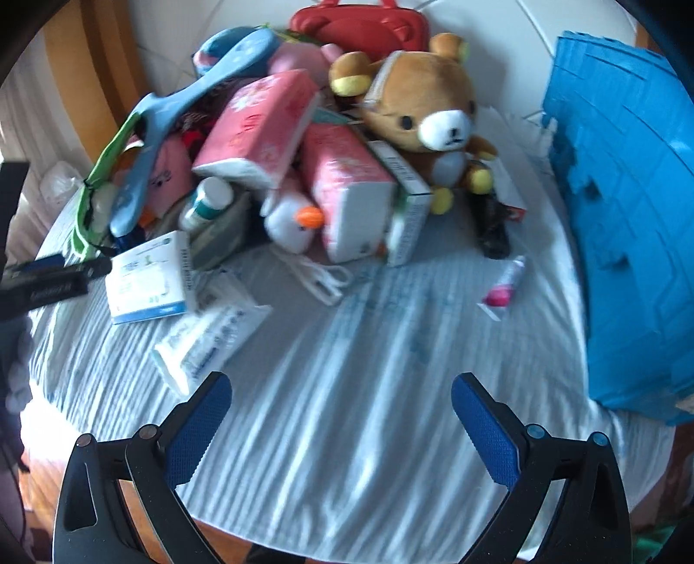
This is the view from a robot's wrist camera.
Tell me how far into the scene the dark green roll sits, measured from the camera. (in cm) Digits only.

dark green roll not found

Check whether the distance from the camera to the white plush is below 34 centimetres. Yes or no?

yes

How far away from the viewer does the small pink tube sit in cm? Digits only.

22.2

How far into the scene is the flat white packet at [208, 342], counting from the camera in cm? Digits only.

20.7

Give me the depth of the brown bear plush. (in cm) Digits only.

16.9

